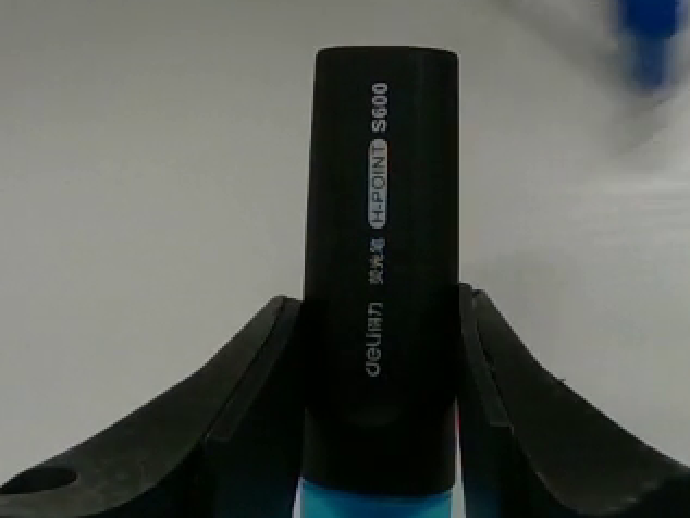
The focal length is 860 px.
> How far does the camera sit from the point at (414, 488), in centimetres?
Roughly 12.7 centimetres.
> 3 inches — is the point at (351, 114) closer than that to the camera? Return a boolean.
False
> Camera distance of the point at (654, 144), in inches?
About 10.7 inches from the camera.
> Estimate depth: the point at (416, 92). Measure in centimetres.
12.8 centimetres, roughly.
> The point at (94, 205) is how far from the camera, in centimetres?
Roughly 34.6 centimetres from the viewpoint.
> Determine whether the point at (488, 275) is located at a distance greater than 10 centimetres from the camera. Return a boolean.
True
